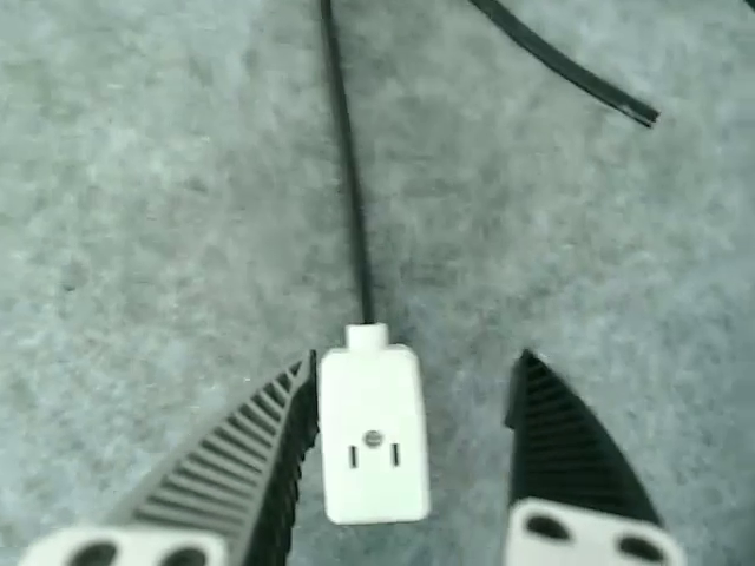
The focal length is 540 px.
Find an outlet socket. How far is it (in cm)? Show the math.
Position in the image: (374, 448)
Edges: (365, 325), (379, 521)
Apparent size = √((379 - 365)² + (521 - 325)²) = 196 px
Physical size ≈ 4.5 cm
Distance from the camera = focal length · physical size / apparent size = 540 · 4.5 / 196 = 12.4 cm
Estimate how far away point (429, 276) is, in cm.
14.9
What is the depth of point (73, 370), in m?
0.15
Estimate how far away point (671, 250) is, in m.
0.15
